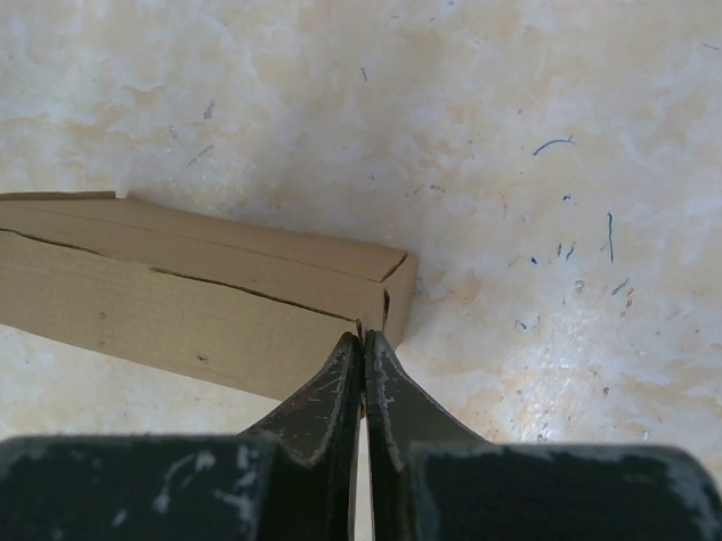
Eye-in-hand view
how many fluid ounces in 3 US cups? 3 US cups is 24 US fluid ounces.
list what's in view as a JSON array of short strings ["brown cardboard box", "black gripper fingers", "mottled pale surface"]
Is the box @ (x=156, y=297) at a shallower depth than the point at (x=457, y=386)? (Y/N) Y.
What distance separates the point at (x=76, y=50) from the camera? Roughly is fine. Approx. 12 inches.
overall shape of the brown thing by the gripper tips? long, narrow and boxy
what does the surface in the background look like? It's a pale cream and beige mottled surface with scattered dark and bluish marks.
